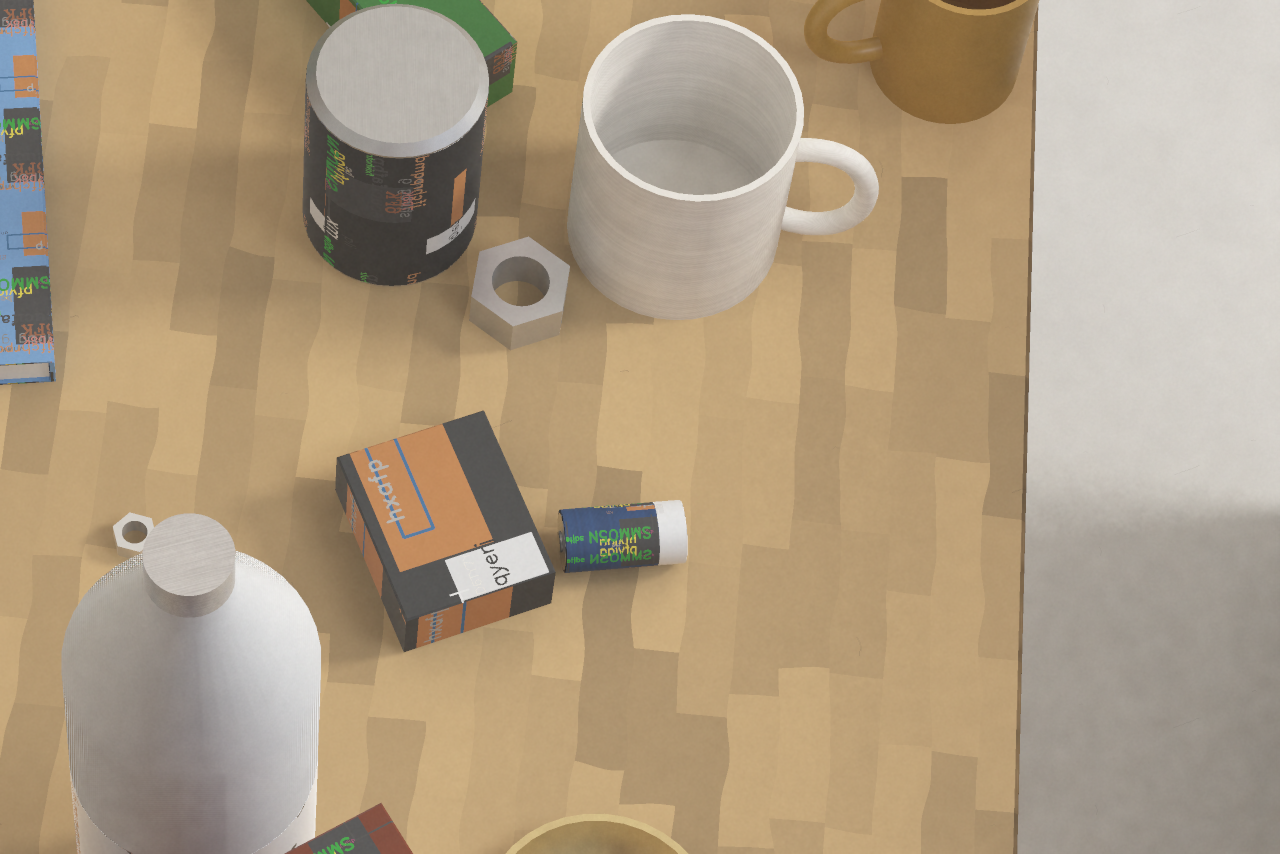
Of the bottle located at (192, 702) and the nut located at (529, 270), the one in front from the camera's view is the bottle.
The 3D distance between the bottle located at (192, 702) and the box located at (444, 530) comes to 0.31 metres.
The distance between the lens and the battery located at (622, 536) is 1.70 metres.
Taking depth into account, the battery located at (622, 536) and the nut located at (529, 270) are 0.14 metres apart.
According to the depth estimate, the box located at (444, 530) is 1.69 metres from the camera.
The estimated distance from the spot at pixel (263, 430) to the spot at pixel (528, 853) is 0.22 metres.
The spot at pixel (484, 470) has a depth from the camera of 1.70 metres.
